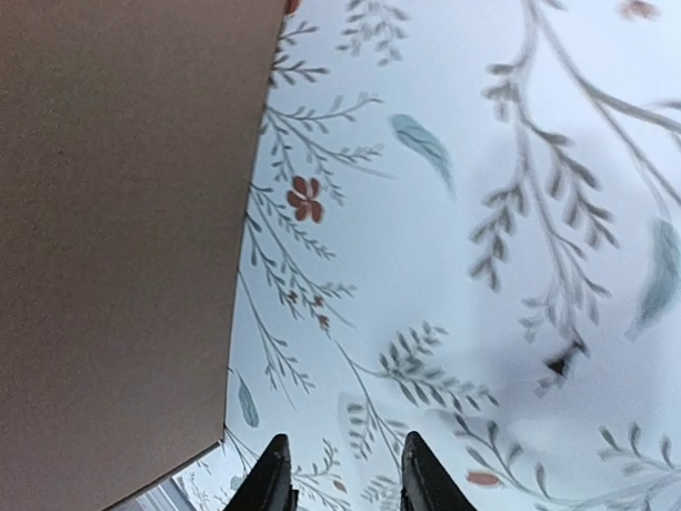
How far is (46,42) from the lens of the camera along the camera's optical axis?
5.0 cm

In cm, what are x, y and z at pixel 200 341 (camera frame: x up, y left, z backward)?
(-3.1, 5.1, -12.9)

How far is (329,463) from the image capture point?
5.19 inches

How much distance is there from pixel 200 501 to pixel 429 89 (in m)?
0.280

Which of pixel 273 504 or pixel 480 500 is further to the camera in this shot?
pixel 480 500

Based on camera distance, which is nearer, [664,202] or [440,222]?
[664,202]

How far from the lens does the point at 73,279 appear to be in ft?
0.250

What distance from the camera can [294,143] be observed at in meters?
0.108

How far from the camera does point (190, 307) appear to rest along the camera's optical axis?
11.8 centimetres

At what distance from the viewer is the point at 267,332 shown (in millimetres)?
132

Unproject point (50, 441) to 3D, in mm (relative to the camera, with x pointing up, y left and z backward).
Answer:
(-55, 86, -80)

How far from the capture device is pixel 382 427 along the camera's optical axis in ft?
0.373

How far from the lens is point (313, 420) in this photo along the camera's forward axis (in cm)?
13.0

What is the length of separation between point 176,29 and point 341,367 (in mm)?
107

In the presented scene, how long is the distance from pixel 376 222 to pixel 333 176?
0.018 meters

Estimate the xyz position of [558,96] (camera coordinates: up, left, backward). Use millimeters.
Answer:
(35, -47, -68)

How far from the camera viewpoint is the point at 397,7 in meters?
0.082

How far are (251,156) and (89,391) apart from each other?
89 mm

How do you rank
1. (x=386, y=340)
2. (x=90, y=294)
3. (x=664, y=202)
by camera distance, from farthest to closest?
(x=386, y=340), (x=90, y=294), (x=664, y=202)

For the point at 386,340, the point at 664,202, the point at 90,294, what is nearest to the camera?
the point at 664,202

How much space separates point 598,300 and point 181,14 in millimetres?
118

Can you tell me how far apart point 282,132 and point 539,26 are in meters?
0.077

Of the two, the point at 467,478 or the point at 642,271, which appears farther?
the point at 467,478
